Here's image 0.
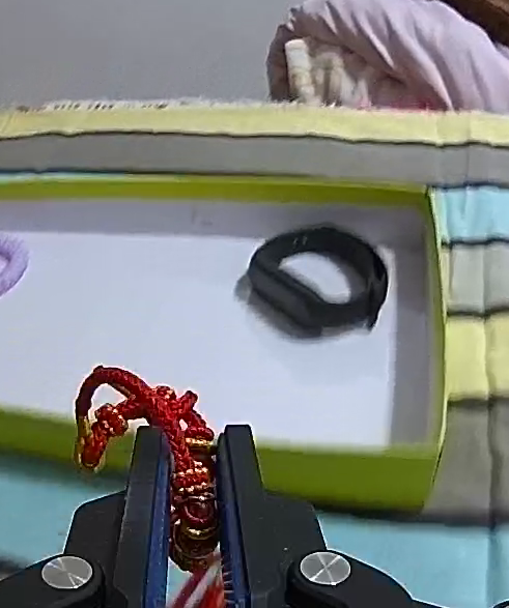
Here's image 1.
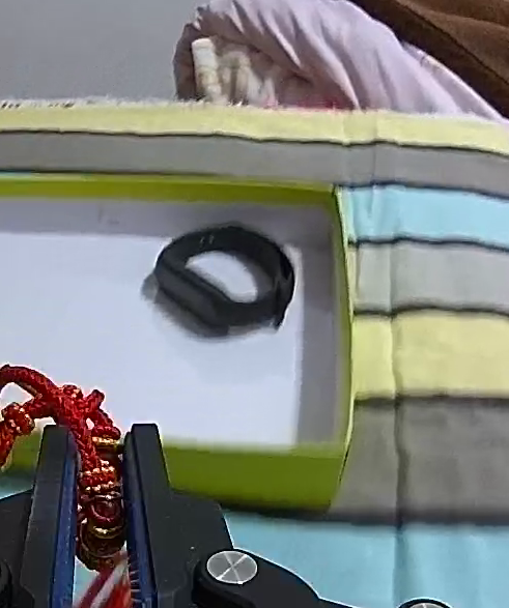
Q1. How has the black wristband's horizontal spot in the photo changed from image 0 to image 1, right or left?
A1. left

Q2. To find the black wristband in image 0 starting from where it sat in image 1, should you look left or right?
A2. right

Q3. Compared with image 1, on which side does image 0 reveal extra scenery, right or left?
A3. left

